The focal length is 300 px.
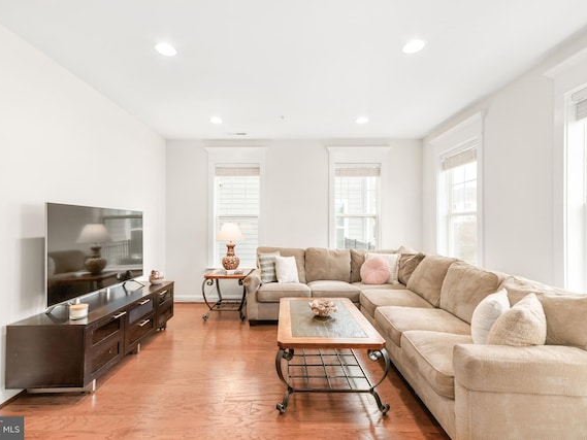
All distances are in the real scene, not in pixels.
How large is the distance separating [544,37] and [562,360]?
7.14 feet

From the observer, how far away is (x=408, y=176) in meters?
4.89

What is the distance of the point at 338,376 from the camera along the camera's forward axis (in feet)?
7.94

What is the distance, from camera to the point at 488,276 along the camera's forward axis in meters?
2.55

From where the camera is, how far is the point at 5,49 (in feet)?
6.56

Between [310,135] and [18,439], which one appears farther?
[310,135]

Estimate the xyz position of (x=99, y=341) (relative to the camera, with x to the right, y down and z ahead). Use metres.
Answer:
(-1.51, 0.95, 2.26)

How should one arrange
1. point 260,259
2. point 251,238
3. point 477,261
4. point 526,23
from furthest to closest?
point 251,238
point 260,259
point 477,261
point 526,23

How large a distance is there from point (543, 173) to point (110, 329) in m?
3.85

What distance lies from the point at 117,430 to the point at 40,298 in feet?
4.09

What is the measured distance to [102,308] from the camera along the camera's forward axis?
8.18 feet

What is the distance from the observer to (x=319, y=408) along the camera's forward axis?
206 cm

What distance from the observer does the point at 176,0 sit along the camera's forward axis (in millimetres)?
1762

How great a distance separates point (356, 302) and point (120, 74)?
3.54 metres

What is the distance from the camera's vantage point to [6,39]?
6.58 feet

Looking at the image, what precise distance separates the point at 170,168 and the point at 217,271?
1864 mm

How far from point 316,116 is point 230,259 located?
230cm

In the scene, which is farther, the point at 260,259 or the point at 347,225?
the point at 347,225

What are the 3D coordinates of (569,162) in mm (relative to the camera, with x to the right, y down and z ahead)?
(2109, -442, 2356)

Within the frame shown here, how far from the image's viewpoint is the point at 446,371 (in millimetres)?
1742

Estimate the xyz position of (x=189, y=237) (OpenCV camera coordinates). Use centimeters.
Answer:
(-169, 28, 476)

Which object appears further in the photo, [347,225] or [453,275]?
[347,225]

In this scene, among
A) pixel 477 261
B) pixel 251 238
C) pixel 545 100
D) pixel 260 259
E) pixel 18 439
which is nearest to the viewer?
pixel 18 439
